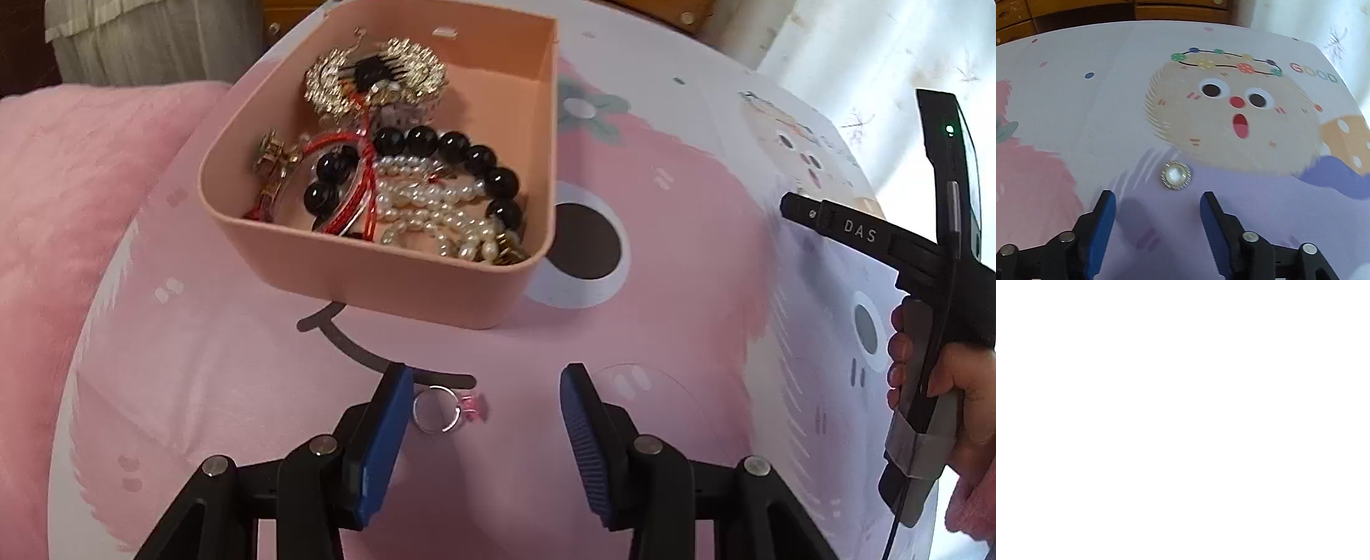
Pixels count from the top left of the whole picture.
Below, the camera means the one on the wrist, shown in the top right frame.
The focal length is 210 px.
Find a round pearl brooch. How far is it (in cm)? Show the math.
Pixel: (1175, 175)
Opposite edges: (1161, 174), (1191, 177)
Apparent size = sqrt((1191 - 1161)**2 + (177 - 174)**2) = 30 px
True size ~ 2.0 cm
Distance from the camera = focal length * true size / apparent size = 210 * 2.0 / 30 = 14.0 cm
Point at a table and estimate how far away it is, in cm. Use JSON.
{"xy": [1114, 75], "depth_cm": 20.8}
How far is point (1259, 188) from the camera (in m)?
0.133
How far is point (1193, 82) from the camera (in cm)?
19.6
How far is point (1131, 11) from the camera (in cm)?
67.1
